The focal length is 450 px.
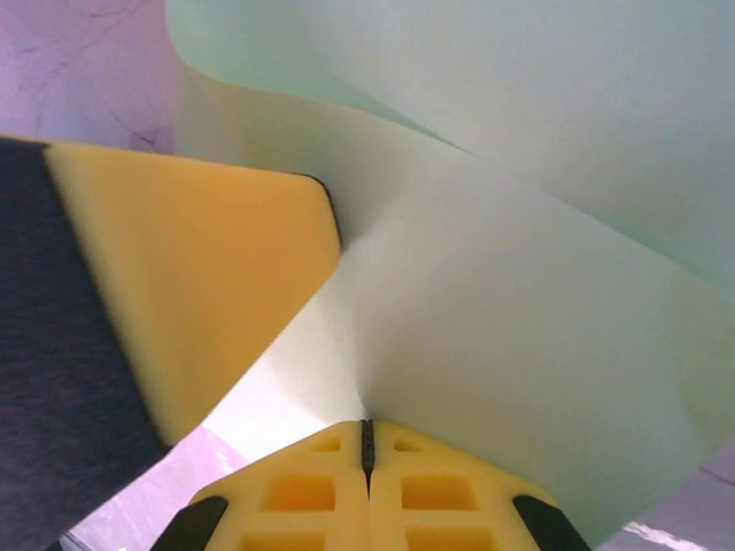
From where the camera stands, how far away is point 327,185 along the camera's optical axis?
77mm

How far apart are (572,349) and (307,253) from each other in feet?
0.137

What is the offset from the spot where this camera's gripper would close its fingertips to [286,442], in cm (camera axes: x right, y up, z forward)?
(-2.0, -0.6, 1.9)

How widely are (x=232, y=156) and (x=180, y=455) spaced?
10.6cm

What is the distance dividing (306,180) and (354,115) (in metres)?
0.013

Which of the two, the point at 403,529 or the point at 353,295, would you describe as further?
the point at 353,295

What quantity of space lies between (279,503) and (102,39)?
0.097 m

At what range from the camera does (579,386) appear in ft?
0.220

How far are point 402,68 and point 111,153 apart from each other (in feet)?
0.130

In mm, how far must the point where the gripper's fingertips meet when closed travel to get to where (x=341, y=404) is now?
10

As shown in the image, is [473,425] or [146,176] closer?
[146,176]

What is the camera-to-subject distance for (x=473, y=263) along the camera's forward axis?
68 mm

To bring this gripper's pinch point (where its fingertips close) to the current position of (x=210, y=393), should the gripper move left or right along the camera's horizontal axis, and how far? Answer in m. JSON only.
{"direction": "left", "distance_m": 0.020}

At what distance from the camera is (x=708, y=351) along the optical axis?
2.24 inches

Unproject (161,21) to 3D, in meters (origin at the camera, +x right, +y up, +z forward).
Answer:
(-0.037, 0.048, 0.083)

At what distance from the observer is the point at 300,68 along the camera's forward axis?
7.2 centimetres

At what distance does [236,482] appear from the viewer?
0.066 meters

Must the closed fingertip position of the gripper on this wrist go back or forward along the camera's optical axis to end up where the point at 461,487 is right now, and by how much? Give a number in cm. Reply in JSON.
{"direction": "back", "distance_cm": 2.4}

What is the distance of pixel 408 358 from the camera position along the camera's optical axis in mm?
82

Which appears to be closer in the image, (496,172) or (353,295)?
(496,172)

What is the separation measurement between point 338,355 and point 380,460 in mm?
25

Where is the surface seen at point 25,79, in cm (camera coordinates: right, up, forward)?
(-8.5, 5.0, 11.3)

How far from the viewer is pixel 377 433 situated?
0.272ft

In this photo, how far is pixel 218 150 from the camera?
0.088 meters

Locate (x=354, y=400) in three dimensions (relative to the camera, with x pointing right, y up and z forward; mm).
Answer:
(-2, -25, 93)
